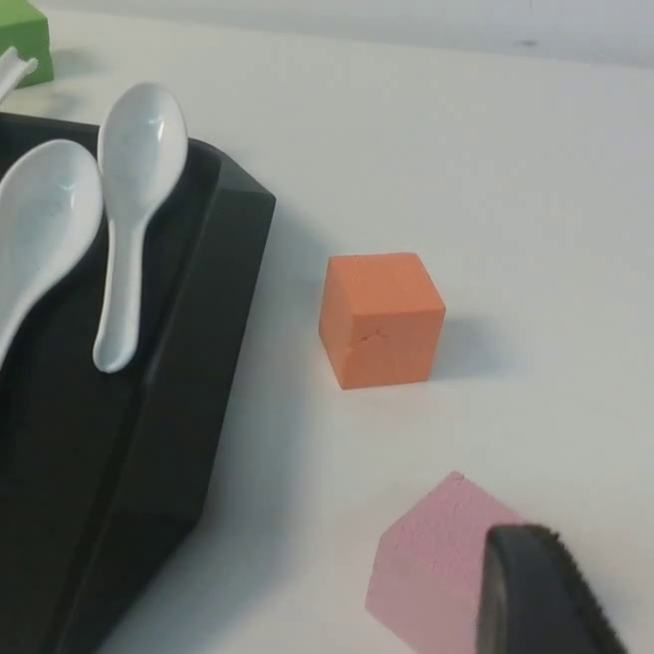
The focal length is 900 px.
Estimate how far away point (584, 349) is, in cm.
36.4
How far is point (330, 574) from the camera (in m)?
0.280
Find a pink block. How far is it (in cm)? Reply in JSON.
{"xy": [427, 566], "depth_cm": 23.9}
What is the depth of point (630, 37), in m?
0.606
